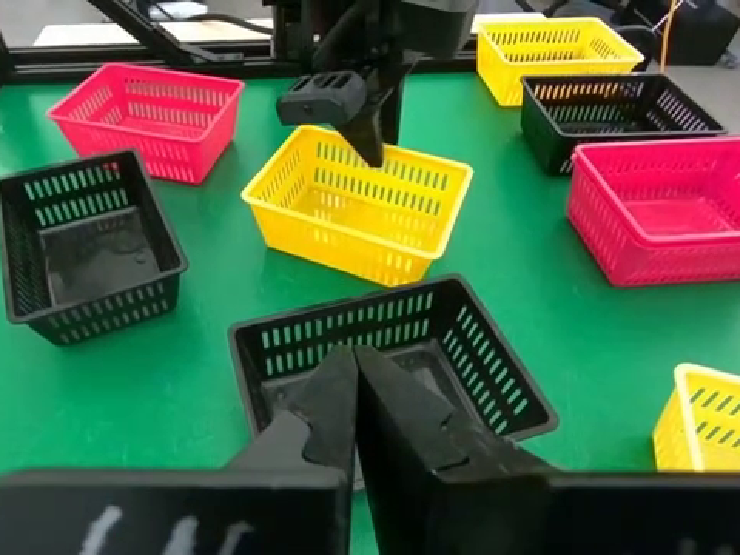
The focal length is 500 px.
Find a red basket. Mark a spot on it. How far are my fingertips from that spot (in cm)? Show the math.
Where the fingertips would meet: at (351, 365), depth ≈ 10.9 cm
Red basket: at (151, 110), depth ≈ 51.4 cm
Forward = object depth − fingertip depth = 51.4 − 10.9 = 40.5 cm
Right of the fingertips ≈ -16.7 cm
Down from the fingertips ≈ -19.4 cm
Straight-line distance = √(forward² + right² + down²) = √(40.5² + (-16.7)² + (-19.4)²) = 47.9 cm
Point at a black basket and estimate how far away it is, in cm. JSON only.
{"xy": [90, 248], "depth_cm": 39.4}
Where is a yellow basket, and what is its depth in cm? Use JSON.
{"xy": [409, 195], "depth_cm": 41.1}
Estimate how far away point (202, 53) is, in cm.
58.0
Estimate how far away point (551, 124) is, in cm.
43.7
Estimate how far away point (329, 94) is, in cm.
30.2
